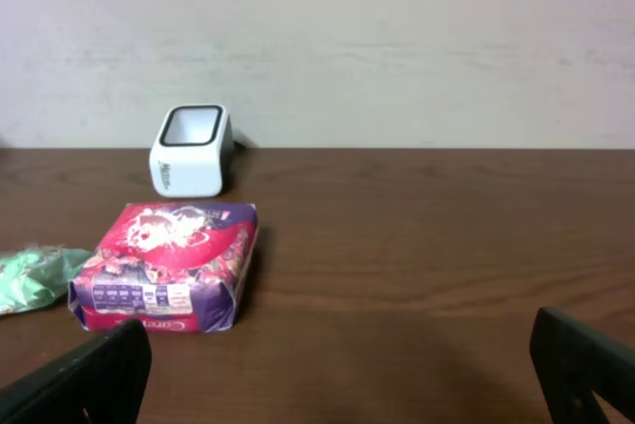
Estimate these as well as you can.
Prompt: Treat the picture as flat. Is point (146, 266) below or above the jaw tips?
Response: In the picture, point (146, 266) is above the jaw tips.

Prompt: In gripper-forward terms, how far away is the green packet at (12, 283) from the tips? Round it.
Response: Still 18 cm.

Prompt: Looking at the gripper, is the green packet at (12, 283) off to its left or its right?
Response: Hmm, left.

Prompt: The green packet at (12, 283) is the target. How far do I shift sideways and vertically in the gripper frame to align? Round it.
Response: It's 26 cm to the left and 11 cm down in the gripper's frame.

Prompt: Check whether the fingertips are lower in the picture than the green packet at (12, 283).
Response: Yes.

